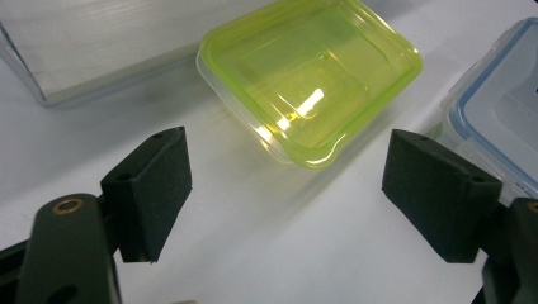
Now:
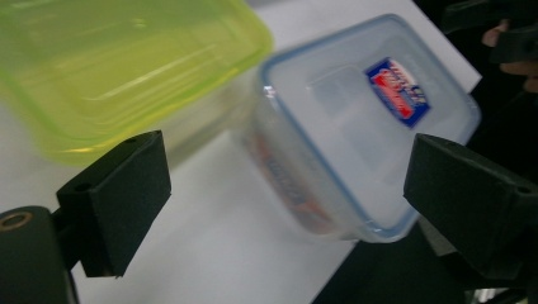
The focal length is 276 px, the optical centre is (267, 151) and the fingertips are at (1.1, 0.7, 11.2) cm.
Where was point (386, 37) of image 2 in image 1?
[535, 45]
